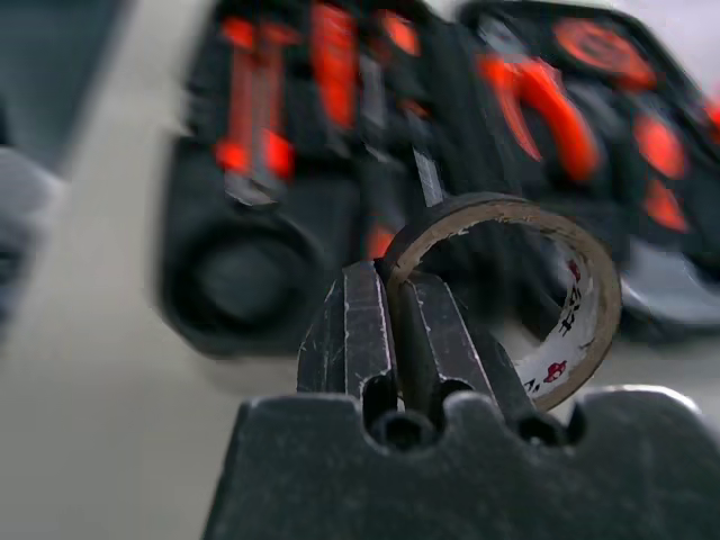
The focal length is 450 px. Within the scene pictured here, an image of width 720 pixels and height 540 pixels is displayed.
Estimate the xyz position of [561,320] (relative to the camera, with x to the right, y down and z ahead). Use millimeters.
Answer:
(55, 14, 117)

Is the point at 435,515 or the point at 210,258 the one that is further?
the point at 210,258

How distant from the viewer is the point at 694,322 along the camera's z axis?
166mm

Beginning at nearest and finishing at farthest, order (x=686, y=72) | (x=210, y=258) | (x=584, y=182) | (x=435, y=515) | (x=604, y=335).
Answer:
(x=435, y=515), (x=604, y=335), (x=210, y=258), (x=584, y=182), (x=686, y=72)

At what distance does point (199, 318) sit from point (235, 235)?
33mm

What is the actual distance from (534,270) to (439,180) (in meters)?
0.054

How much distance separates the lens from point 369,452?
5.5 centimetres

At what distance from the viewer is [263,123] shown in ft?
0.638

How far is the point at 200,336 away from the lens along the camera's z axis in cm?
15.6

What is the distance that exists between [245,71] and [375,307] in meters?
0.179

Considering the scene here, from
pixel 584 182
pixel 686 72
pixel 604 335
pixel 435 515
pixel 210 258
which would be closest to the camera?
pixel 435 515

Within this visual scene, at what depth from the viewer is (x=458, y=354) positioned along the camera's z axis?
6.7cm

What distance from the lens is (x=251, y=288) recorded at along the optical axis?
0.533 ft

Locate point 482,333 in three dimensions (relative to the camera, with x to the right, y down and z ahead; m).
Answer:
(0.021, 0.011, 0.073)

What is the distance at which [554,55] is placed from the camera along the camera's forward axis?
24.6 centimetres

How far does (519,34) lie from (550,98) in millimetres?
60

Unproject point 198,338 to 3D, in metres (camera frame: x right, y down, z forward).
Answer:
(-0.054, 0.025, 0.156)

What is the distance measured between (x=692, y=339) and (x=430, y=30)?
0.192 m

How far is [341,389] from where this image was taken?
0.061 m

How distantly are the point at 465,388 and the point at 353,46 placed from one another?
211 mm

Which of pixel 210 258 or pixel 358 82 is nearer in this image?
pixel 210 258

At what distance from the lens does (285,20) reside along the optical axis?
233mm
